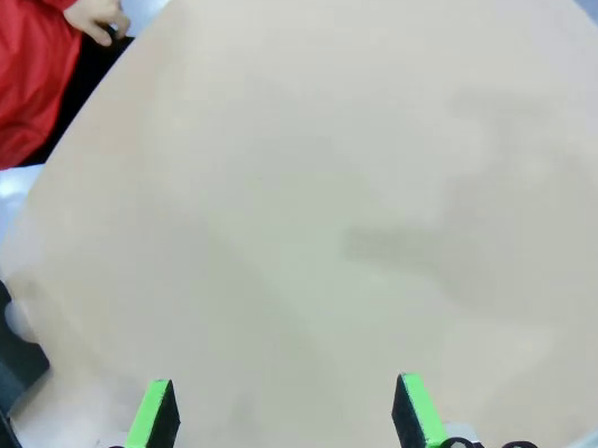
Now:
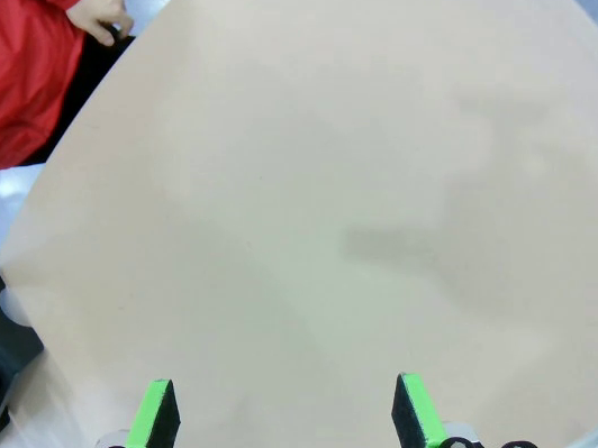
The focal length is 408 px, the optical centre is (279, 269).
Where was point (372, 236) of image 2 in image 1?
[371, 236]
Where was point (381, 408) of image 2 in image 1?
[381, 408]
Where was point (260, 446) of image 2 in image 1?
[259, 446]
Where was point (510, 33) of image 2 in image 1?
[510, 32]
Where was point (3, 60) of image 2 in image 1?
[1, 60]
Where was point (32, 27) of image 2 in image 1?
[29, 28]
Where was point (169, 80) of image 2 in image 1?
[167, 80]
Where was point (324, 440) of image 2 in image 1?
[323, 441]
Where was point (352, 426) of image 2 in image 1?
[351, 426]
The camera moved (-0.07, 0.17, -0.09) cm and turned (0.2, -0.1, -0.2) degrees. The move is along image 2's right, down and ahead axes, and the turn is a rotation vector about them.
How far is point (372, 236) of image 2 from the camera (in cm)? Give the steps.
In image 1: (371, 236)
Lens distortion: small
Without the rotation = (371, 236) rotated by (-0.2, 0.1, 0.2) degrees = (372, 238)
Parallax in y = 238 - 236 = 2 px, too small to triangulate
Depth by eye ≈ 32.9 cm
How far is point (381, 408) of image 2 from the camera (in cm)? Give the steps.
In image 1: (381, 408)
Lens distortion: too large to triangulate
Depth by eye ≈ 34.8 cm
